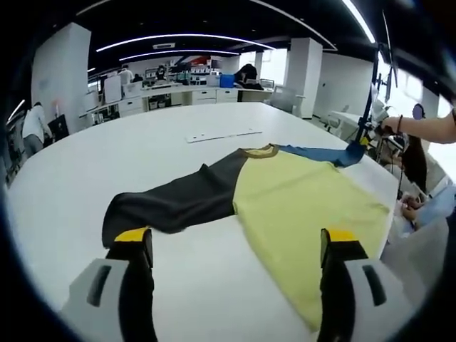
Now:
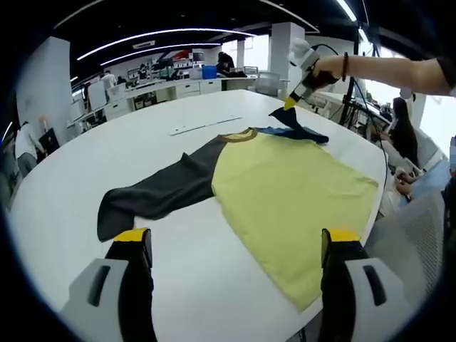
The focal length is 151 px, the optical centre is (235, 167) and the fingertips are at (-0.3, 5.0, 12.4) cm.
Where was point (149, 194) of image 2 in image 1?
[164, 204]
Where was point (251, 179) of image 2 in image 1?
[272, 199]
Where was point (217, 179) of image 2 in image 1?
[239, 196]
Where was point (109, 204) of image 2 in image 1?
[118, 208]
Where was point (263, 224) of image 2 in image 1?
[283, 246]
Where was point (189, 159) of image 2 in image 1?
[209, 172]
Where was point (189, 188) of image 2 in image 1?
[209, 203]
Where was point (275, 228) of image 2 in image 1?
[295, 251]
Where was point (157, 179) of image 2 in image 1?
[173, 189]
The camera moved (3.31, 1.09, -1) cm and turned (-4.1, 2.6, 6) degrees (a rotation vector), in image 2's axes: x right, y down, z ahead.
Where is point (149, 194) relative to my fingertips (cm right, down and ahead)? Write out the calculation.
Same point in image 1: (164, 204)
Lens distortion: too large to triangulate
Estimated depth ≈ 24.9 cm
Right of the camera ≈ -16.0 cm
Down from the camera ≈ 5.0 cm
Offset = (right, down, depth) - fingertips = (-16.0, 5.0, 24.9) - (-0.3, 5.0, 12.4) = (-15.7, 0.0, 12.5) cm
Would closing now pinch that exact spot? no
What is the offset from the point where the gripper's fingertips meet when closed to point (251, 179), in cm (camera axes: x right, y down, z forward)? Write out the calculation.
Same point in image 1: (272, 199)
Lens distortion: too large to triangulate
Estimated depth ≈ 29.7 cm
Right of the camera = (x - centre x) × depth / focal length = (251 - 235) × 29.7 / 151 = 3.1 cm
Down from the camera = (y - centre y) × depth / focal length = (179 - 167) × 29.7 / 151 = 2.4 cm
Offset = (right, down, depth) - fingertips = (3.1, 2.4, 29.7) - (-0.3, 5.0, 12.4) = (3.4, -2.6, 17.3) cm
Would closing now pinch that exact spot? no
